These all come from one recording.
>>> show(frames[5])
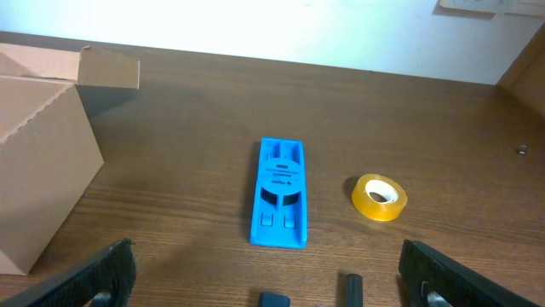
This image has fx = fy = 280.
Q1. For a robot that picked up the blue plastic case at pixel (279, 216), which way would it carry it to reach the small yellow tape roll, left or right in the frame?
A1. right

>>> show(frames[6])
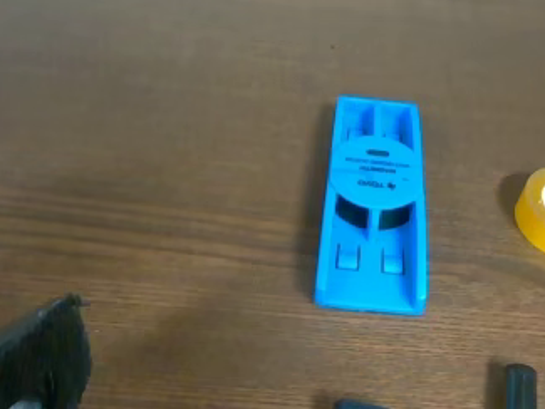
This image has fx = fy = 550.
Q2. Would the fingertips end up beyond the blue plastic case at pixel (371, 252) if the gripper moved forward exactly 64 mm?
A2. no

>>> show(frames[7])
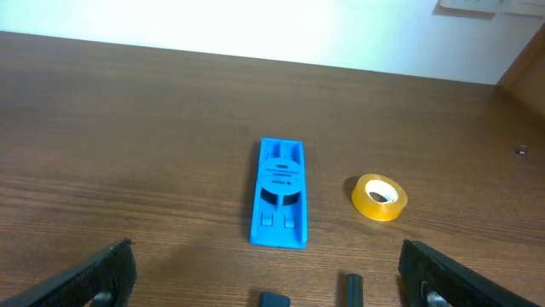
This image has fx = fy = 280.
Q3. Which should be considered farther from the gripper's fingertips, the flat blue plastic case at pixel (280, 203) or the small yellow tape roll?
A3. the small yellow tape roll

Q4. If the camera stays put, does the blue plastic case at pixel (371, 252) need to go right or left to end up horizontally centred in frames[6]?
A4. left

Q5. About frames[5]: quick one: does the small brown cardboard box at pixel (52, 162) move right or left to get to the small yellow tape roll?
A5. right

